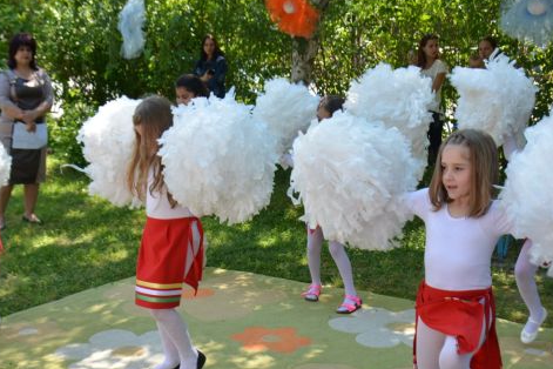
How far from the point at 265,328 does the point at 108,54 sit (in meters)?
7.40

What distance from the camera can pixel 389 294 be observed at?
5.48 meters

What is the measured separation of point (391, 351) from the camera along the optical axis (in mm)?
4341

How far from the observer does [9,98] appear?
7014 millimetres

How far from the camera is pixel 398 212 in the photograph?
2.91 metres

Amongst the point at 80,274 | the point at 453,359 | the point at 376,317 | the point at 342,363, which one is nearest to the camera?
the point at 453,359

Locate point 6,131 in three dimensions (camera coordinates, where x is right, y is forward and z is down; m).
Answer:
(-2.59, 7.28, -0.51)

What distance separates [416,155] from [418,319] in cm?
178

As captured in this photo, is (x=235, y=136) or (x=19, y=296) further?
(x=19, y=296)

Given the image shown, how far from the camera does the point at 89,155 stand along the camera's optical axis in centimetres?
384

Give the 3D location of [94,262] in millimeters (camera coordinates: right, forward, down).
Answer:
(-1543, 6406, 662)

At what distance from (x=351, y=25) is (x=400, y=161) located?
708 cm

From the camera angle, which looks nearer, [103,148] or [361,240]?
[361,240]

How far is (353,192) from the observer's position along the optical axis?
284 cm

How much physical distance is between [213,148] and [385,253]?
3.49m

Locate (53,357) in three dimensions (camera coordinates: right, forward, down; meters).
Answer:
(-1.28, 4.33, 1.00)

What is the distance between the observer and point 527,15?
605 cm

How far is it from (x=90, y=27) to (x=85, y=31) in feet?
0.54

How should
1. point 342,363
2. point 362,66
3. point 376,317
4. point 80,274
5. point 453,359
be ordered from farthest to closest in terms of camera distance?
1. point 362,66
2. point 80,274
3. point 376,317
4. point 342,363
5. point 453,359

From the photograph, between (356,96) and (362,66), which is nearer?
(356,96)

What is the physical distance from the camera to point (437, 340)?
2.84 meters

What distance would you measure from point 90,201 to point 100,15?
310cm

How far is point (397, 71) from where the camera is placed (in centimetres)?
475
